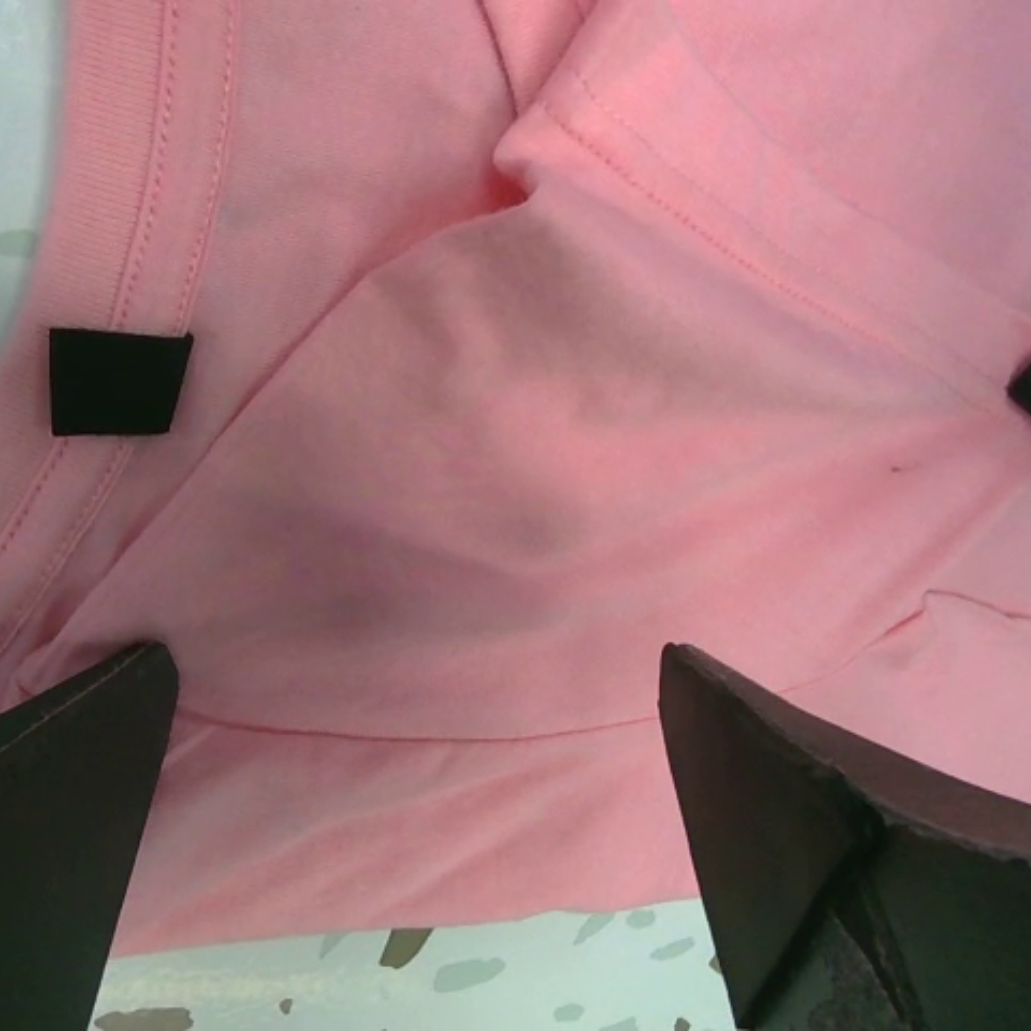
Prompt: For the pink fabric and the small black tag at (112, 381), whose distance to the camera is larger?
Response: the pink fabric

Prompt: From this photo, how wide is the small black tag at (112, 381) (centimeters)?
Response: approximately 1.9 centimeters

